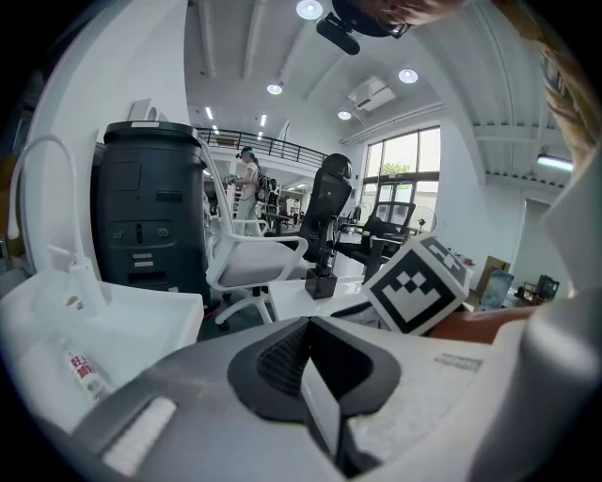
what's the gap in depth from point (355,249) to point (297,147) 3.69 m.
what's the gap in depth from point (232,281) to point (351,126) 4.10 m.
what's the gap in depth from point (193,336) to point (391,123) 3.07 m.
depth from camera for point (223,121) 3.90 m.
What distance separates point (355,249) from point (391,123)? 4.94 m.
